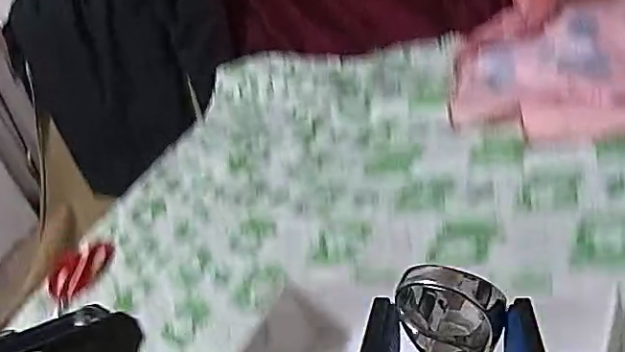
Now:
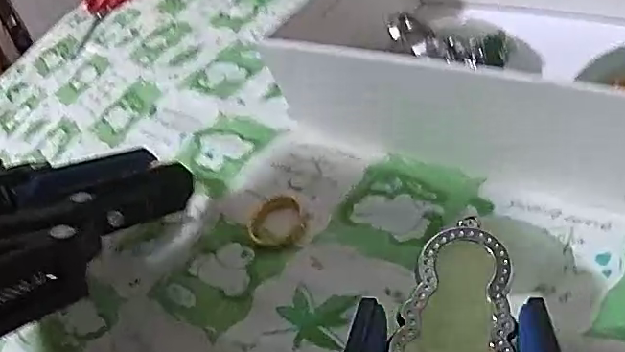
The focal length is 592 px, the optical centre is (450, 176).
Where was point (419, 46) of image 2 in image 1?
out of view
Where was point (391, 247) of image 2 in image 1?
out of view
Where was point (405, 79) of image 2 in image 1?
out of view
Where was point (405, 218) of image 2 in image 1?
out of view
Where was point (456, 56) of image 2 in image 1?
out of view
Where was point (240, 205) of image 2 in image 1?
out of view
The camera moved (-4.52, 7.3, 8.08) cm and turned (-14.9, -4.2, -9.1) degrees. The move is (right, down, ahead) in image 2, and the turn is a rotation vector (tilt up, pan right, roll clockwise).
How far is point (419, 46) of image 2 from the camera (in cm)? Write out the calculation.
Match in image 1: out of view, so can't triangulate
Depth by eye ≈ 22.7 cm
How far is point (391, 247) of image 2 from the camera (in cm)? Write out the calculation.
Match in image 1: out of view, so can't triangulate
Depth by eye ≈ 17.7 cm
